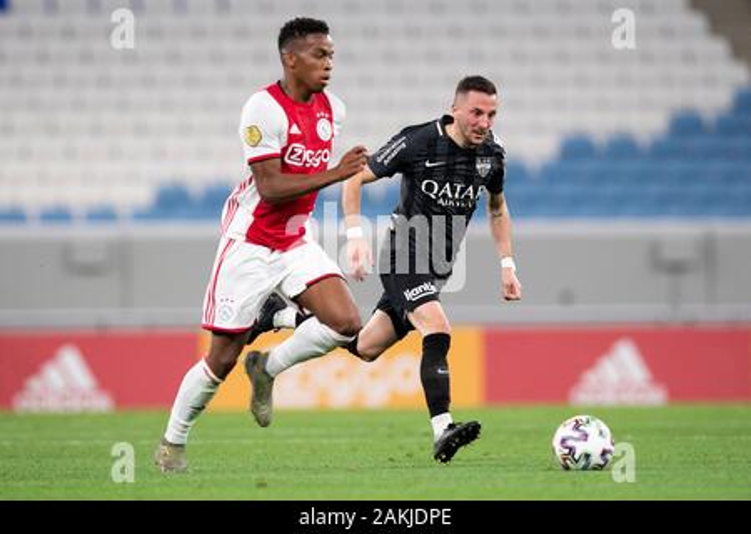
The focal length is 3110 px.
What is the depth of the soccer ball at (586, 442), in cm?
1568.7
